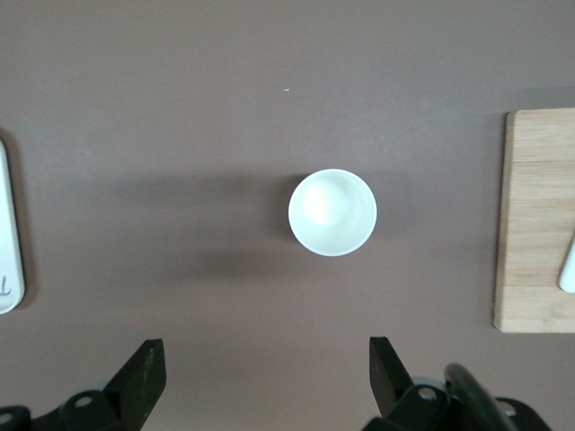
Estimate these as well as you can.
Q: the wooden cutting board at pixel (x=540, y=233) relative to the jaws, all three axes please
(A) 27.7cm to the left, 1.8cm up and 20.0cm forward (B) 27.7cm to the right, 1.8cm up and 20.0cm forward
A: B
